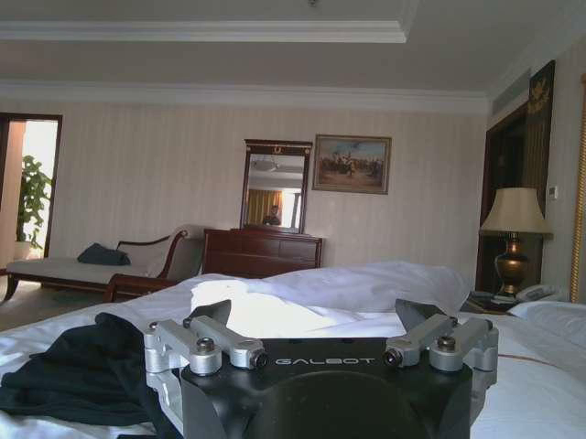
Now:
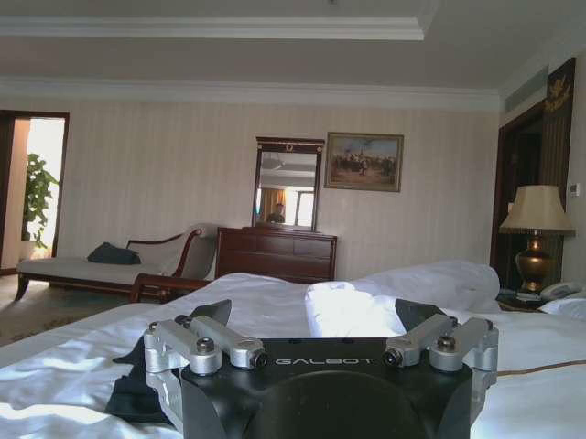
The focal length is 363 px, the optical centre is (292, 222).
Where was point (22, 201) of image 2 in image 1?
[17, 202]
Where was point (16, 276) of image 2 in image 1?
[6, 276]
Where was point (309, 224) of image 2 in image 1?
[295, 226]
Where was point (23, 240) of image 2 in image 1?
[18, 240]
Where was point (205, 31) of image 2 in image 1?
[190, 34]
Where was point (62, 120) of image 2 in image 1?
[55, 122]
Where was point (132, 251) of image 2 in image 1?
[122, 251]
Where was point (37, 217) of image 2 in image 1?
[33, 218]
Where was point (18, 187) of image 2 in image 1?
[13, 189]
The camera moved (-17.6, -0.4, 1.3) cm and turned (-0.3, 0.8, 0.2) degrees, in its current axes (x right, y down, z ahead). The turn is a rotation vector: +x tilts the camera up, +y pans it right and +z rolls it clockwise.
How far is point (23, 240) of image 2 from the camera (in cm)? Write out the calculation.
In image 1: (18, 240)
Lens distortion: small
Corrected for the turn = (18, 240) rotated by (0.3, -0.8, -0.2) degrees = (10, 239)
Disparity in x = 10 - 23 = -13 px
Pixels from centre = 10 - 292 = -282 px
Depth = (focal length * move right - pixels from centre * move ahead) / disparity = (363 * (-17.6) - (-282) * 1.3) / (-13) = (-6388.8 - (-366.6)) / (-13) = -6022.2 / (-13) = 463.2 cm
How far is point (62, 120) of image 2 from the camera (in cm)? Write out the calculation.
In image 1: (55, 122)
Lens distortion: small
Corrected for the turn = (55, 122) rotated by (0.3, -0.8, -0.2) degrees = (47, 120)
Disparity in x = 47 - 62 = -15 px
Pixels from centre = 47 - 292 = -245 px
Depth = (focal length * move right - pixels from centre * move ahead) / disparity = (363 * (-17.6) - (-245) * 1.3) / (-15) = (-6388.8 - (-318.5)) / (-15) = -6070.3 / (-15) = 404.7 cm
